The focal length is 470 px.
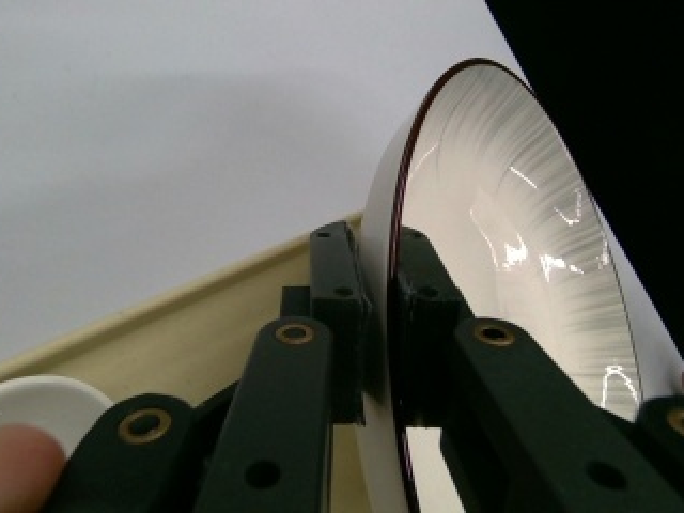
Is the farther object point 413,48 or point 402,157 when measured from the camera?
point 413,48

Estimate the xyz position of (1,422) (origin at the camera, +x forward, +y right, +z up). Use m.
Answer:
(0.087, -0.067, -0.033)

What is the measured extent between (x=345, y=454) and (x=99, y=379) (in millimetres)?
88

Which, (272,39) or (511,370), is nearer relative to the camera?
(511,370)

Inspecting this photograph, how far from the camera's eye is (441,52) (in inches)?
13.17

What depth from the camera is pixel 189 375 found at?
135mm

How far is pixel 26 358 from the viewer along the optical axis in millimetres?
103

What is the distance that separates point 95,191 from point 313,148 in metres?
0.100

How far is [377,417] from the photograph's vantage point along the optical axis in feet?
0.279

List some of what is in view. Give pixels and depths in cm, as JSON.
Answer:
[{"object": "plate", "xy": [507, 266], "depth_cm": 19.3}]

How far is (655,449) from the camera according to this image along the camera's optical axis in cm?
5.8

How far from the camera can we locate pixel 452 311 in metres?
0.079

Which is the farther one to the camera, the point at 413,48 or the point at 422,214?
the point at 413,48

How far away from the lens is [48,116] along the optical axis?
5.38 inches

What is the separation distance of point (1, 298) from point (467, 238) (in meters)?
0.152

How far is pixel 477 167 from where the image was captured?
0.178 m

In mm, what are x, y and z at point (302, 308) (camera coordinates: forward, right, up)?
(91, -8, -10)
